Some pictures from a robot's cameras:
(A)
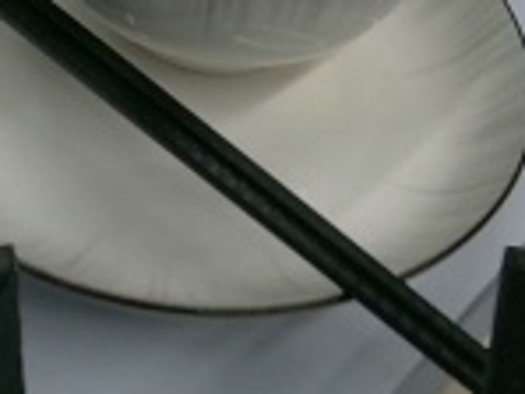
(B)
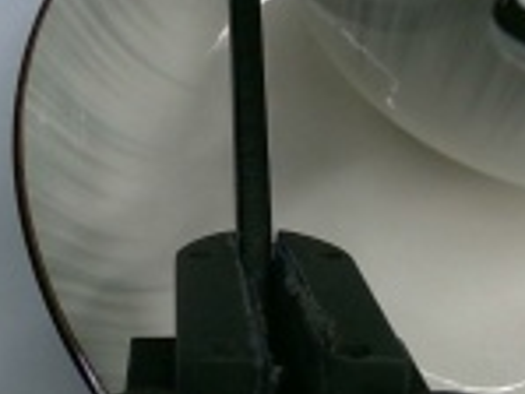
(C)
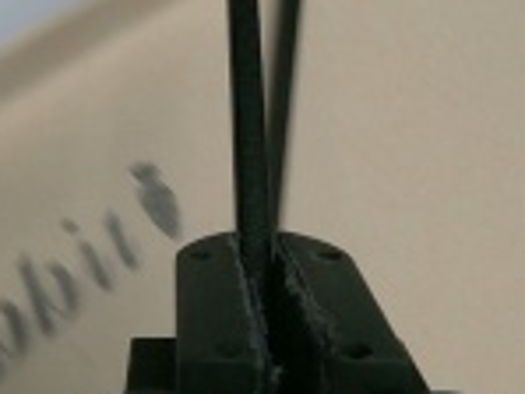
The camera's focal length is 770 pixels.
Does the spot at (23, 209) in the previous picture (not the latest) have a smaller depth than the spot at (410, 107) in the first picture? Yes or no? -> yes
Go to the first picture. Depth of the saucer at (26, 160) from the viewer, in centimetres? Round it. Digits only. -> 20
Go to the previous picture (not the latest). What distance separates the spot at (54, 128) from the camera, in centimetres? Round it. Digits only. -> 13
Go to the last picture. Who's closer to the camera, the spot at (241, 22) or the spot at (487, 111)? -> spot at (241, 22)
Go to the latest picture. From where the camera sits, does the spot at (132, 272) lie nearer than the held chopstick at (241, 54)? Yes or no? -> no
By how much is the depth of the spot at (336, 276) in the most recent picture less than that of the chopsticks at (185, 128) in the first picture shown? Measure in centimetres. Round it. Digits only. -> 7
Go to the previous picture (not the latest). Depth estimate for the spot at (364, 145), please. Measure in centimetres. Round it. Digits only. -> 16
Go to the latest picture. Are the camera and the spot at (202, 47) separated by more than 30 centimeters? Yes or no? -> no
